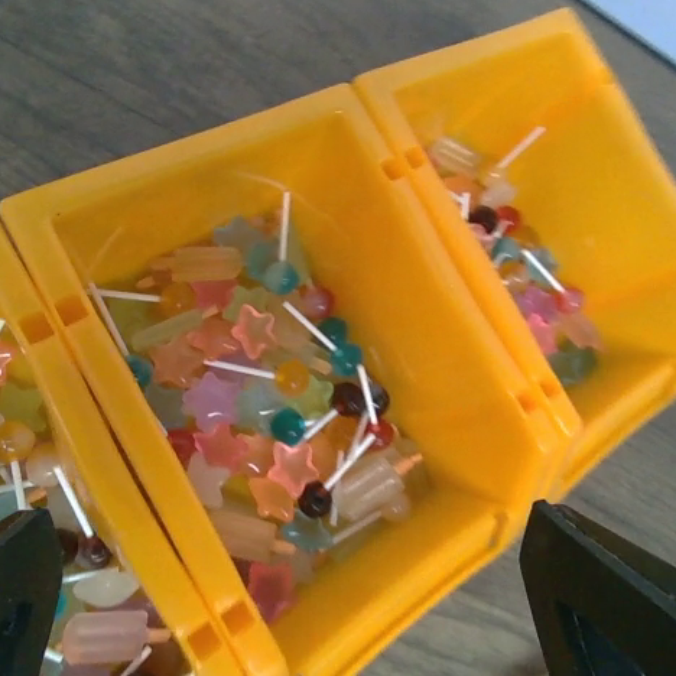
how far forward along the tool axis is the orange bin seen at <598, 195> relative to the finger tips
185 mm.
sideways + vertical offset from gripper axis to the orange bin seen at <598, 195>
139 mm right, 22 mm up.
